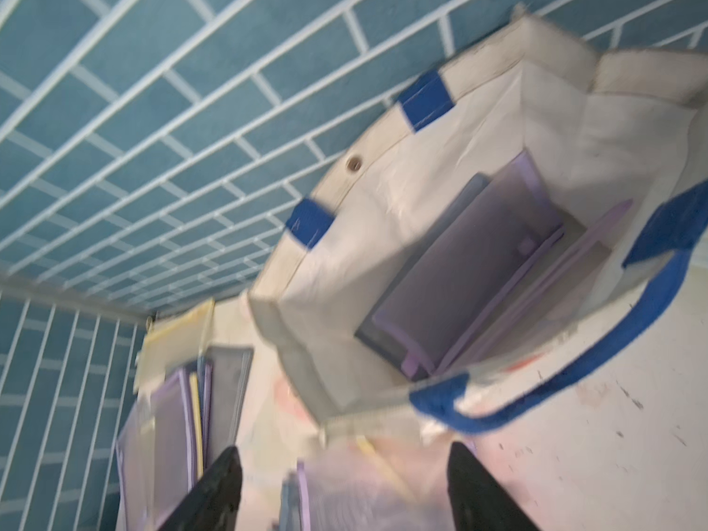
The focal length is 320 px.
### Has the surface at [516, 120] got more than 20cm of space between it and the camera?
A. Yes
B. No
A

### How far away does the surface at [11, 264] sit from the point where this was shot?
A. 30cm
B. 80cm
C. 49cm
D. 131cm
C

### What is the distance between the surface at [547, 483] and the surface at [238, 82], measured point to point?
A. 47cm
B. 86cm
A

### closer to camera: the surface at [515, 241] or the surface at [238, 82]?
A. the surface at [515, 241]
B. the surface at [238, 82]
B

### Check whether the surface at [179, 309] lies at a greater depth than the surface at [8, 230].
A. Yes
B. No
A

